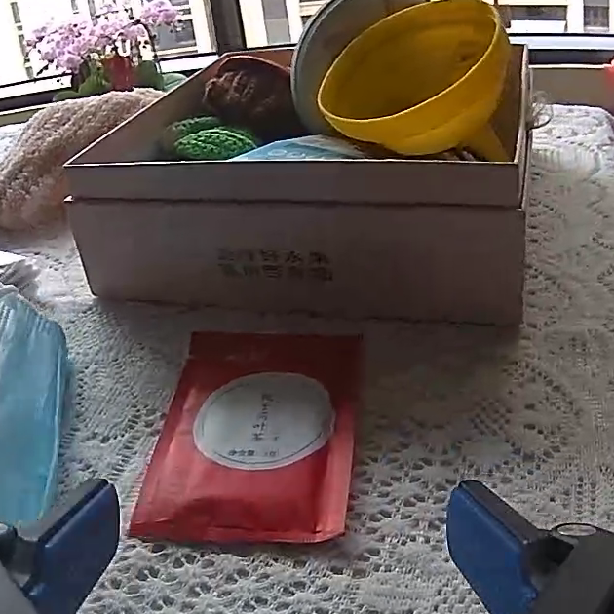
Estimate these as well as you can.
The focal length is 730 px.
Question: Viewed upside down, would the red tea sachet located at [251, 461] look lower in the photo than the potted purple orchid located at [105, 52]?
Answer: no

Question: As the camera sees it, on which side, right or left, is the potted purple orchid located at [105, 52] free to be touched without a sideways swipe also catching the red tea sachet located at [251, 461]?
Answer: left

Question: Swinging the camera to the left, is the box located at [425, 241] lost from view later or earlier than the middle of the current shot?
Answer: earlier

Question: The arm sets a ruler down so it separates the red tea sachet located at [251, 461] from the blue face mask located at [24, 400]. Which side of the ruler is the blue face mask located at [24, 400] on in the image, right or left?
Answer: left

